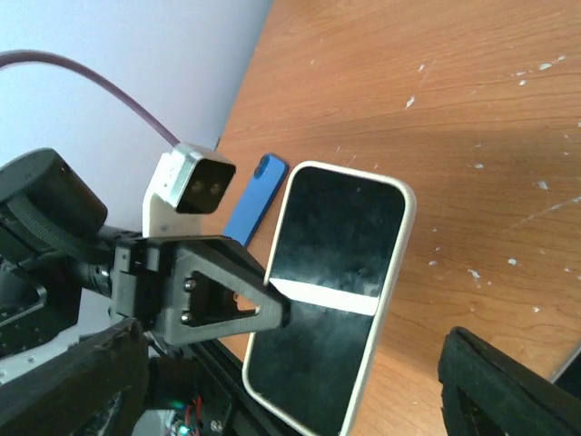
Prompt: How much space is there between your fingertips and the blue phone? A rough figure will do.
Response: ~409 millimeters

